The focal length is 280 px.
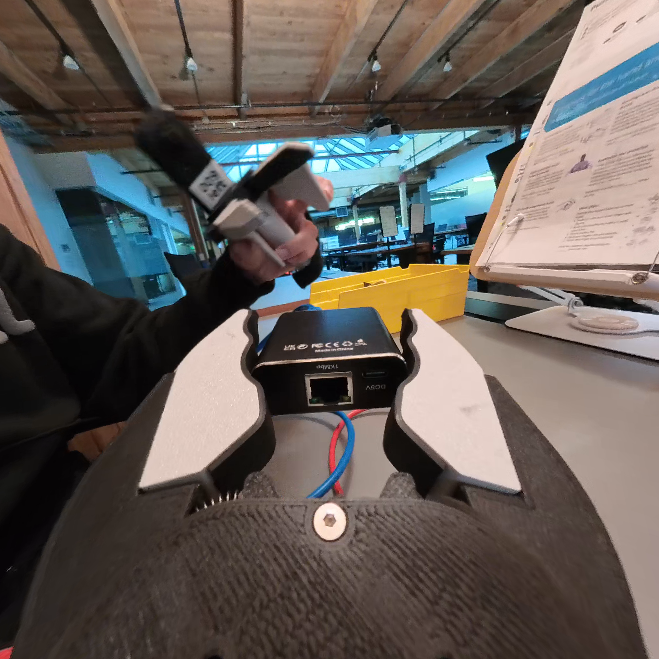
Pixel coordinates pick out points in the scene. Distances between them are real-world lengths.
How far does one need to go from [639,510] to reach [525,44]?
21.822 feet

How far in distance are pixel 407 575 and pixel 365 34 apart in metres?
5.212

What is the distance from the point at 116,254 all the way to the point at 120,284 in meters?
0.511

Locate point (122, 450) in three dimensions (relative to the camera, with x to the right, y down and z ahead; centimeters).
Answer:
(-4.9, 2.9, 6.6)

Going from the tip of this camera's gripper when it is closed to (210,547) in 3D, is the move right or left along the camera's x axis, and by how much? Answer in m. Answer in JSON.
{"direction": "left", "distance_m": 0.020}

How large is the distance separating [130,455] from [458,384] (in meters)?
0.089

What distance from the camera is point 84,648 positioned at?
0.037 m

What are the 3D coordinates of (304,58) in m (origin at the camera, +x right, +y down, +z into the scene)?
(-0.341, -3.714, 3.785)

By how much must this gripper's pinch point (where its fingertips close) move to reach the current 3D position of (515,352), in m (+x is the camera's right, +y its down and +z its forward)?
(0.259, 0.040, 0.241)

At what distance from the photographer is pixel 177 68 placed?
3.581 metres

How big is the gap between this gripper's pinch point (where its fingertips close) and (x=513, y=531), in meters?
0.109

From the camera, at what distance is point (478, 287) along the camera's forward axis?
8.266ft

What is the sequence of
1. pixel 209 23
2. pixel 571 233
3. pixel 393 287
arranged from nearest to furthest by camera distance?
pixel 571 233, pixel 393 287, pixel 209 23

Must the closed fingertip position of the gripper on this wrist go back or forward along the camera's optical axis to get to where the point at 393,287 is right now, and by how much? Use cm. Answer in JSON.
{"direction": "forward", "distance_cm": 35.3}

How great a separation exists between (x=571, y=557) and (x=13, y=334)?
45.7 centimetres

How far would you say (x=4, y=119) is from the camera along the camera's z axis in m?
3.355

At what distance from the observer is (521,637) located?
38 mm

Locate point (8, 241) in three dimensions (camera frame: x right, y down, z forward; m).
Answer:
(-0.373, -0.103, 0.321)

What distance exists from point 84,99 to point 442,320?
225.12 inches

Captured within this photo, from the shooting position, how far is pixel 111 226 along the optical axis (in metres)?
4.727

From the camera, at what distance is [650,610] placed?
4.91 inches

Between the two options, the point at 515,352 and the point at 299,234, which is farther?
the point at 515,352

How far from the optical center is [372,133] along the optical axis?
4.951 metres

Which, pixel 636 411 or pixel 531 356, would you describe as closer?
pixel 636 411

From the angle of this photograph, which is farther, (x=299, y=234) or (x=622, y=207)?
(x=622, y=207)

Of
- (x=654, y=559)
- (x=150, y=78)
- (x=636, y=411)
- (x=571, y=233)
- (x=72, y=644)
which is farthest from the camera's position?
(x=150, y=78)

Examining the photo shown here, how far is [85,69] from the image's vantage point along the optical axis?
3296 mm
